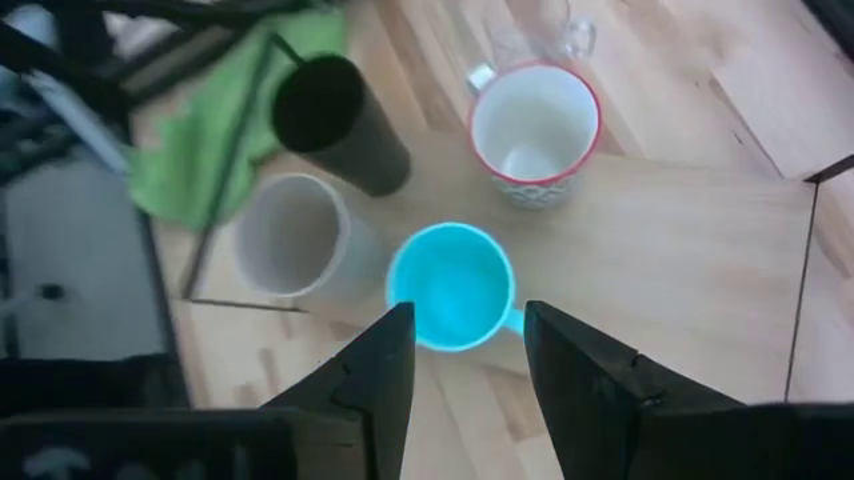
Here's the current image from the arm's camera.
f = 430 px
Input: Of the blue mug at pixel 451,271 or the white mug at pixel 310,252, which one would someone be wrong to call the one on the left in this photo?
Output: The blue mug
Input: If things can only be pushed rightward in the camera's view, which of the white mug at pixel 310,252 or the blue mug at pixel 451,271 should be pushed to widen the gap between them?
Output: The blue mug
